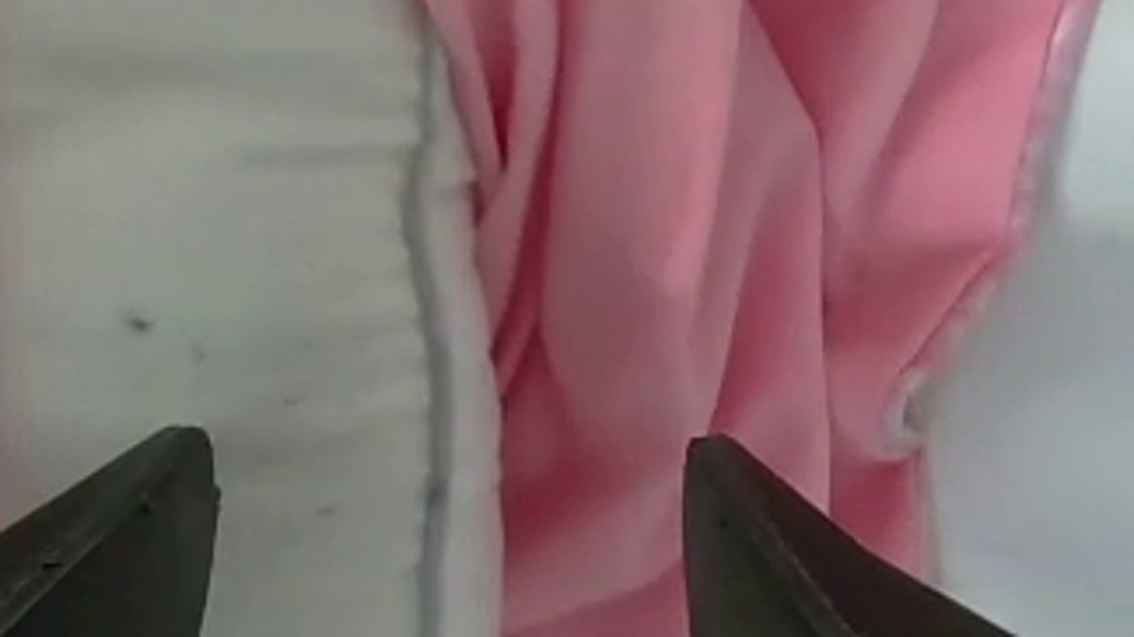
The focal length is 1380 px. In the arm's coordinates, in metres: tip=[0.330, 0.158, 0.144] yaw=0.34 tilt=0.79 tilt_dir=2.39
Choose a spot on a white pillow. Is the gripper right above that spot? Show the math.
White pillow: at (197, 194)
Spot straight below the gripper: (593, 373)
Error right in the image ≈ -0.028 m
Error up in the image ≈ 0.028 m
Image right, in the arm's axes = (cos(yaw), sin(yaw)) = (cos(0.34), sin(0.34)) = (0.943, 0.333)
Image up, in the arm's axes = (-sin(yaw), cos(yaw)) = (-0.333, 0.943)
Move = error right × image right + error up × image up = -0.028 × (0.943, 0.333) + 0.028 × (-0.333, 0.943) = (-0.036, 0.017) m
Target = tip + move = (0.330, 0.158) + (-0.036, 0.017) = (0.294, 0.175) m
Distance to move = √((-0.036)² + 0.017²) = 0.040 m
Lined up (within 0.02 m)? 0.040 ≥ 0.02, so no
